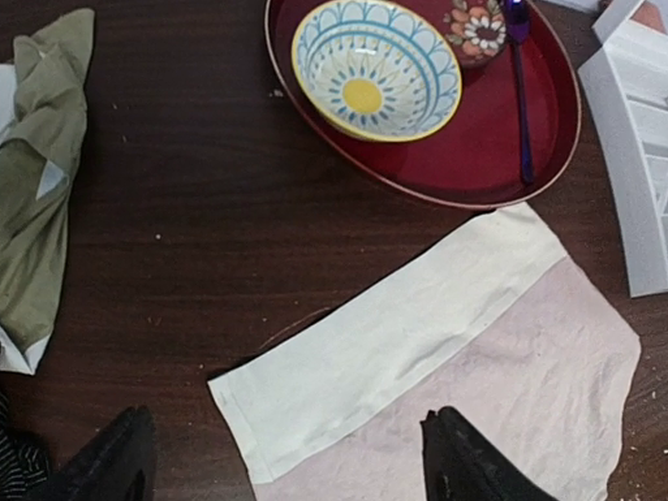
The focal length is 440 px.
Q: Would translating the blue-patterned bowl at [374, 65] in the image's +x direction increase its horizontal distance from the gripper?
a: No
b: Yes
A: b
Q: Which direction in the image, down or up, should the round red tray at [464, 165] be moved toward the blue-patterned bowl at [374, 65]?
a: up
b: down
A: a
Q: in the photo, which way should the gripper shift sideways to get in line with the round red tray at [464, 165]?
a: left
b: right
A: b
